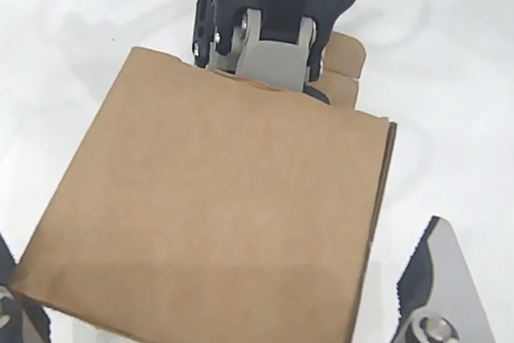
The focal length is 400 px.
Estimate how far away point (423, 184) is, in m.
0.194
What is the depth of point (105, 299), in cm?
9.0
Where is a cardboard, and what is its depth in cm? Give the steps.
Position in the image: (206, 226)
Edge pixels: (66, 173), (365, 266)
Size in pixels = sqrt((365 - 66)^2 + (266 - 173)^2) = 313 px
Real size ≈ 7.9 cm
Distance from the camera = focal length * real size / size in pixels = 400 * 7.9 / 313 = 10.1 cm
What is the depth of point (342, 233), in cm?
9.9
